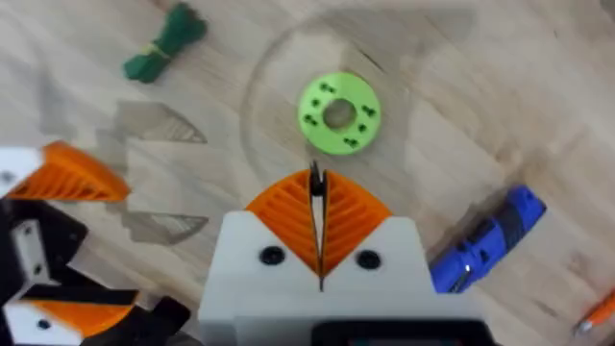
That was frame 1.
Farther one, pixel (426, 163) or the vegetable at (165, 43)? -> Pixel (426, 163).
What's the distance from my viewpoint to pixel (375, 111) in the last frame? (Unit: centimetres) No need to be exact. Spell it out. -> Thirty-eight centimetres.
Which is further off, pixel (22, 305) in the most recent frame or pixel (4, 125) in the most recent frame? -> Pixel (4, 125) in the most recent frame.
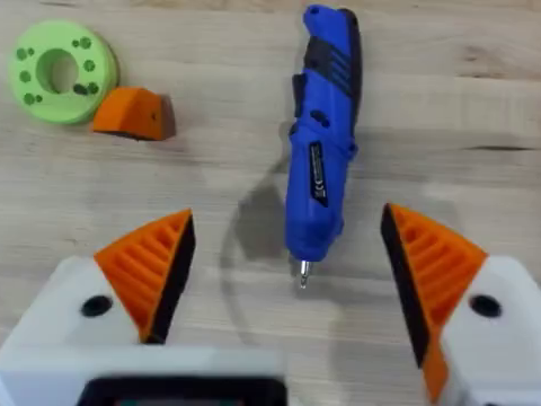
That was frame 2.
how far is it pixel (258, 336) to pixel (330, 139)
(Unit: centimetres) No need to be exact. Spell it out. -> Nineteen centimetres.
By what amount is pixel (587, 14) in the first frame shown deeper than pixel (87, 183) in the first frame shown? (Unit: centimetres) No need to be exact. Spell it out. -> Twelve centimetres.
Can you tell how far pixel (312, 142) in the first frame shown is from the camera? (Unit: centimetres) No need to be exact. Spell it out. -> Thirty-nine centimetres.
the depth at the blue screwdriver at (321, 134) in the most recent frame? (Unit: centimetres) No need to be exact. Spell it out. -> Thirty-two centimetres.
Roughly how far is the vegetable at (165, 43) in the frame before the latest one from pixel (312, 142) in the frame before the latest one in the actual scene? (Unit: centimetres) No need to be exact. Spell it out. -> Eighteen centimetres.
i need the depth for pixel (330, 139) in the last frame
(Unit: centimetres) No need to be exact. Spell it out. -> Thirty-two centimetres.
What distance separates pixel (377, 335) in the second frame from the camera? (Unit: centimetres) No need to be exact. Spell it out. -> Thirty-seven centimetres.
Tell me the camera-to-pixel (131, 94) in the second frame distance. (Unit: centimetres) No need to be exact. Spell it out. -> Thirty-one centimetres.
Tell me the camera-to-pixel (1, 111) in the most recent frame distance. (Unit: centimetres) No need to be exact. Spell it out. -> Thirty-eight centimetres.
